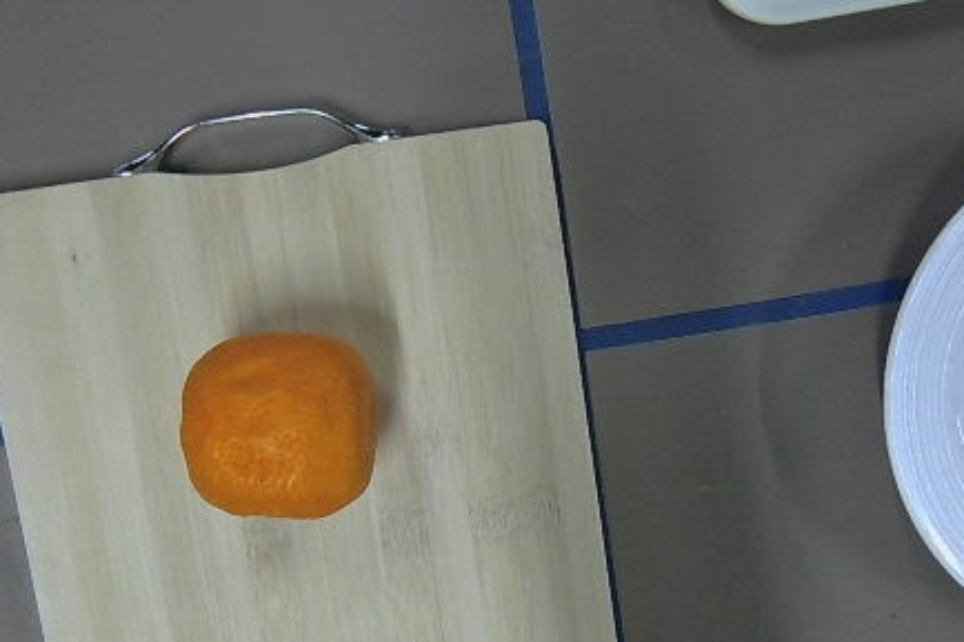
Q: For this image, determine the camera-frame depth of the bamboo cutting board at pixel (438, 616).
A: Roughly 44.6 cm.
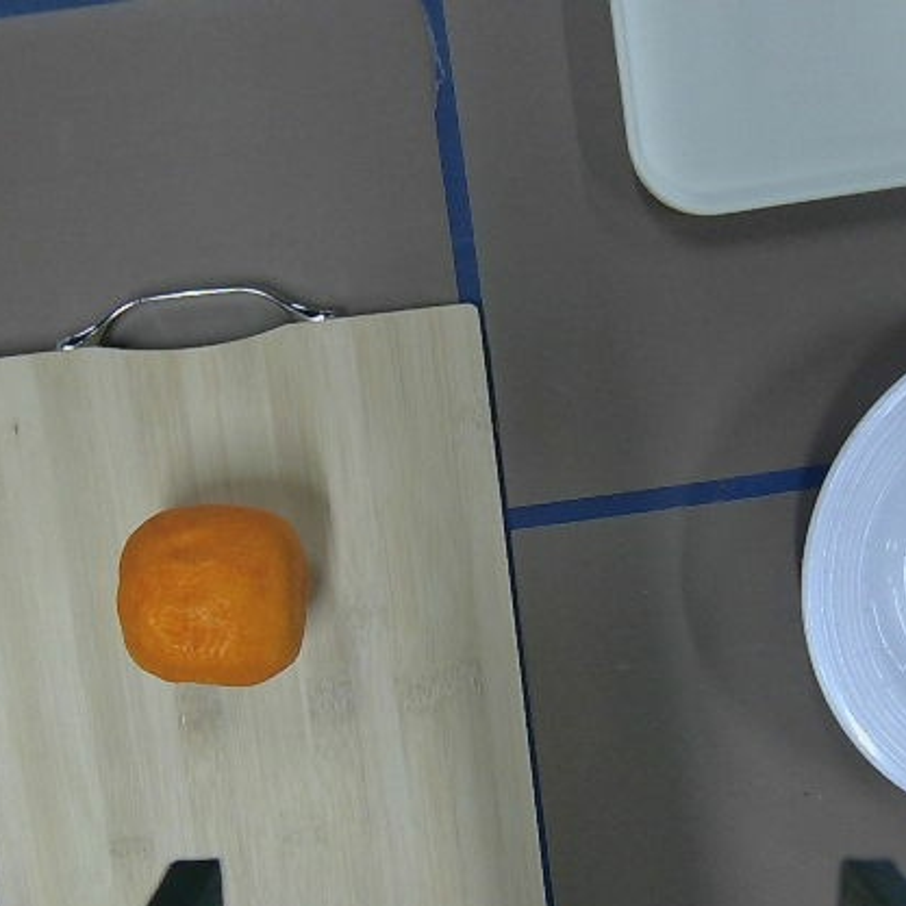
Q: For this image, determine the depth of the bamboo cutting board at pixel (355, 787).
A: Roughly 44.8 cm.
